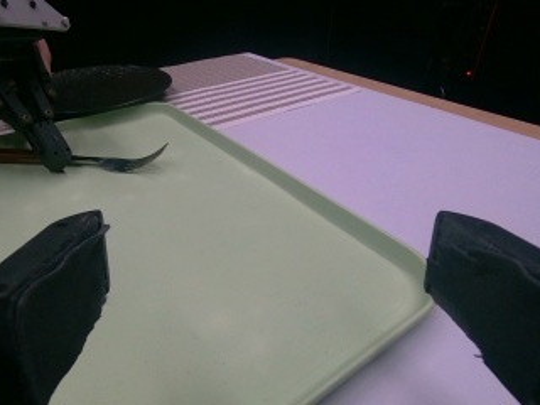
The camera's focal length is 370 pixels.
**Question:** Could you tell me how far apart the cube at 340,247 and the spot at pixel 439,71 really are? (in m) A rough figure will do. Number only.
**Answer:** Not visible

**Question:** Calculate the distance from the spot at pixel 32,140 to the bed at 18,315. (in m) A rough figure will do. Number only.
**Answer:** Not in the image

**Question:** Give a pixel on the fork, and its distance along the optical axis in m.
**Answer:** 122,164, 0.31 m

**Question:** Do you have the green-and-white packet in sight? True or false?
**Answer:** False

